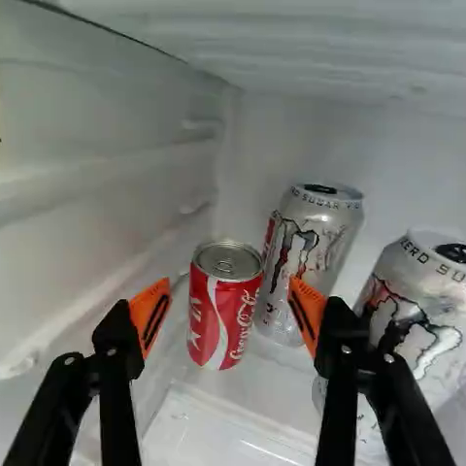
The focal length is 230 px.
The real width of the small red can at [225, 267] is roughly 4.7 centimetres.
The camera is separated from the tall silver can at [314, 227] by 18.2 centimetres.
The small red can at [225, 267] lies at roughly 16.4 centimetres from the camera.
